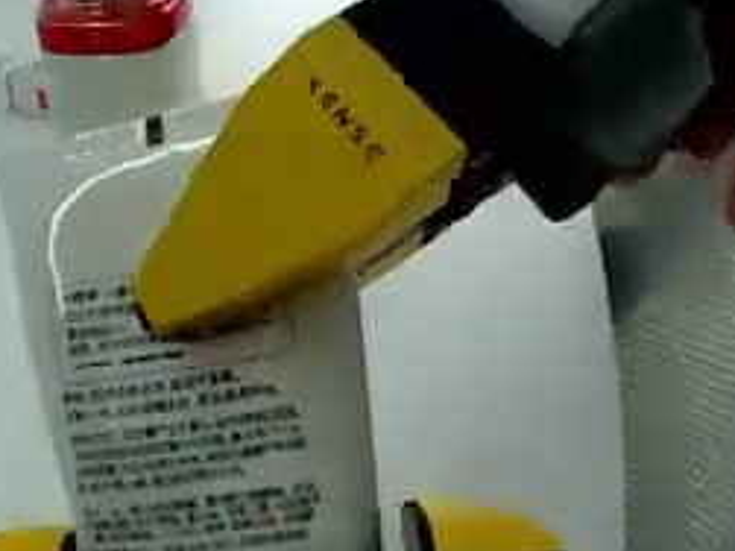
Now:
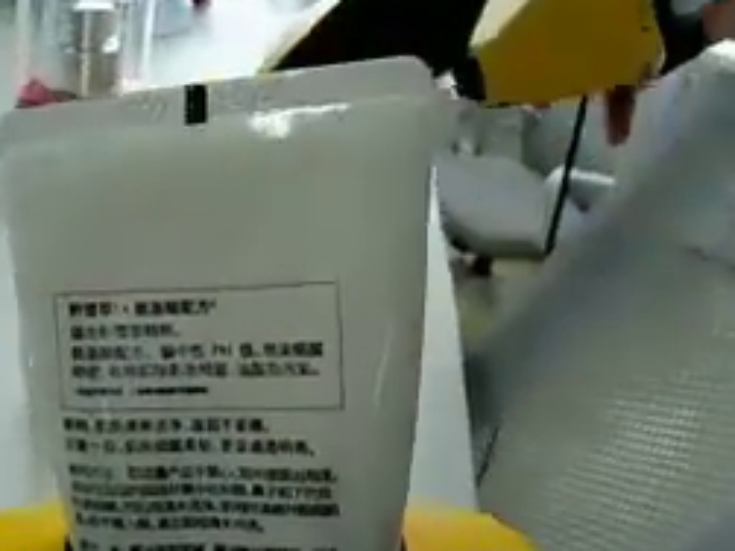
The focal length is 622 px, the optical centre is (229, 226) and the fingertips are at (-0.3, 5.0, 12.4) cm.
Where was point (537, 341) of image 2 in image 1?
[677, 209]
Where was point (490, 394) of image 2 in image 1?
[631, 269]
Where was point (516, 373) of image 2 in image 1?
[656, 246]
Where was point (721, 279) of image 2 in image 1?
out of view
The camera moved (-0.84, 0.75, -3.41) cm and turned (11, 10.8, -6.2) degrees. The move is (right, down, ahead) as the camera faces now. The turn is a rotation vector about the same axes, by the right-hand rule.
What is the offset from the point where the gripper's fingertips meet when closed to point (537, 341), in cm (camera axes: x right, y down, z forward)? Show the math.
Match in image 1: (677, 209)
Lens distortion: too large to triangulate
Estimated depth ≈ 27.2 cm
Right of the camera ≈ 14.9 cm
Down from the camera ≈ 5.6 cm
Offset = (right, down, depth) - fingertips = (14.9, 5.6, 27.2) - (-0.3, 5.0, 12.4) = (15.2, 0.6, 14.8) cm
Would the fingertips close on that exact spot? no
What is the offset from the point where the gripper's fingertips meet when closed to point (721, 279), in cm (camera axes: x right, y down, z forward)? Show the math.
Match in image 1: out of view, so can't triangulate
Estimated depth ≈ 19.4 cm
Right of the camera ≈ 20.1 cm
Down from the camera ≈ 2.2 cm
Offset = (right, down, depth) - fingertips = (20.1, 2.2, 19.4) - (-0.3, 5.0, 12.4) = (20.4, -2.8, 7.0) cm
Would the fingertips close on that exact spot? no
